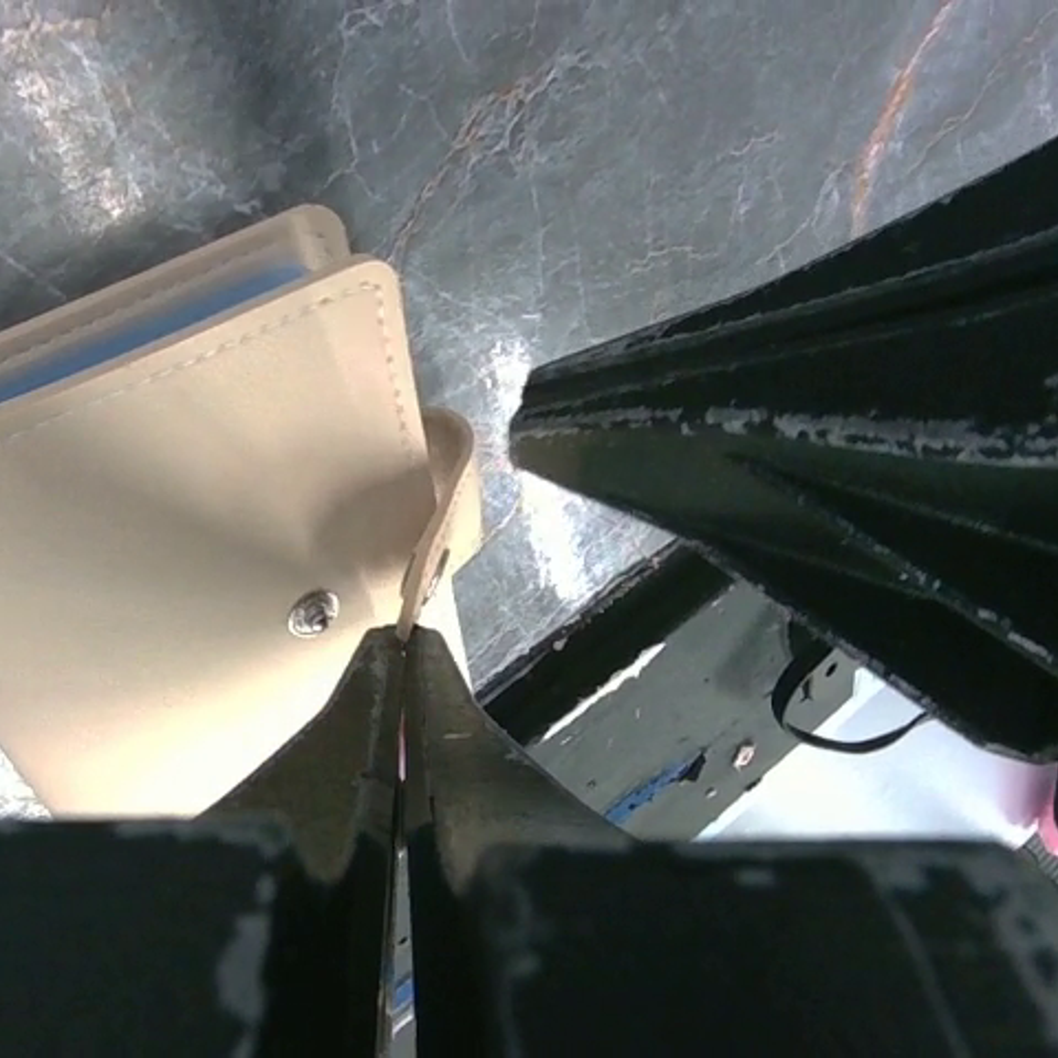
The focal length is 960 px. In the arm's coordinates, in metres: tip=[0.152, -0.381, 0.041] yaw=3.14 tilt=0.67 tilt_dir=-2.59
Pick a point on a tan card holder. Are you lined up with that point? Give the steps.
Tan card holder: at (150, 494)
Going straight down, the gripper lands at: (302, 555)
Gap right in the picture ≈ -0.032 m
Gap up in the picture ≈ 0.033 m
Picture right, in the arm's axes = (cos(yaw), sin(yaw)) = (cos(3.14), sin(3.14)) = (-1.000, 0.002)
Picture up, in the arm's axes = (-sin(yaw), cos(yaw)) = (-0.002, -1.000)
Move = gap right × picture right + gap up × picture up = -0.032 × (-1.000, 0.002) + 0.033 × (-0.002, -1.000) = (0.032, -0.033) m
New position = tip + move = (0.152, -0.381) + (0.032, -0.033) = (0.184, -0.414) m
Distance to move = √(0.032² + (-0.033)²) = 0.046 m
Lined up (within 0.02 m)? 0.046 ≥ 0.02, so no
